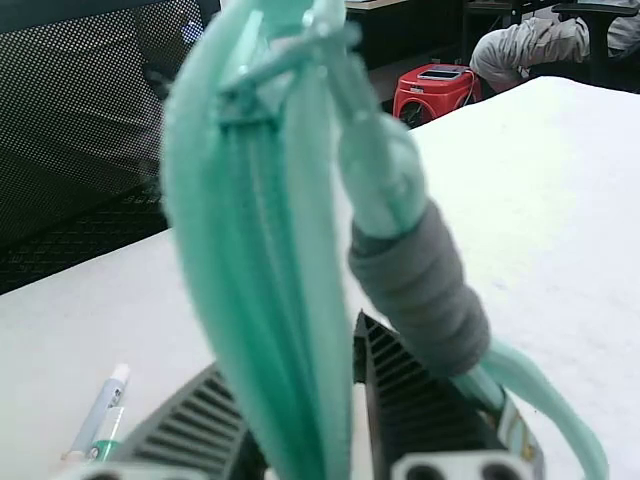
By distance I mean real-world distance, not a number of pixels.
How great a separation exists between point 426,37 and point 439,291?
2.737 meters

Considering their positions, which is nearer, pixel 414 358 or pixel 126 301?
pixel 414 358

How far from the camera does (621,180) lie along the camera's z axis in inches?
16.10

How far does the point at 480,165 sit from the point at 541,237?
0.134 metres

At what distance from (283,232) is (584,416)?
0.745ft

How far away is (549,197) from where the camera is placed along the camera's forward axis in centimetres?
39.6

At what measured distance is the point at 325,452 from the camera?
0.286ft

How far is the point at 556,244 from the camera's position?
34.2cm

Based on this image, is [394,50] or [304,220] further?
[394,50]

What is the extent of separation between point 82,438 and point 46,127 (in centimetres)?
51.4

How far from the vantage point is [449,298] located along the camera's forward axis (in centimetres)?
8.6

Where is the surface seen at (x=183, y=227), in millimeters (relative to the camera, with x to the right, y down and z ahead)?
(-23, -2, 75)

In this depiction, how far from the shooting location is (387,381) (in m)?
0.100

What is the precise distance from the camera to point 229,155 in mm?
75

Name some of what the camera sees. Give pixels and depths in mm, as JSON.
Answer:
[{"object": "grey grip", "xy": [420, 289], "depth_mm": 83}, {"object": "pouch", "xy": [255, 279], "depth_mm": 79}]

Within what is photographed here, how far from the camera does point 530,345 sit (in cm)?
27.3

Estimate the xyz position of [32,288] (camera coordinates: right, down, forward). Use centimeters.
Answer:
(-25.0, 4.2, 39.3)

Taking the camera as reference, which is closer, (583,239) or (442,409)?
(442,409)
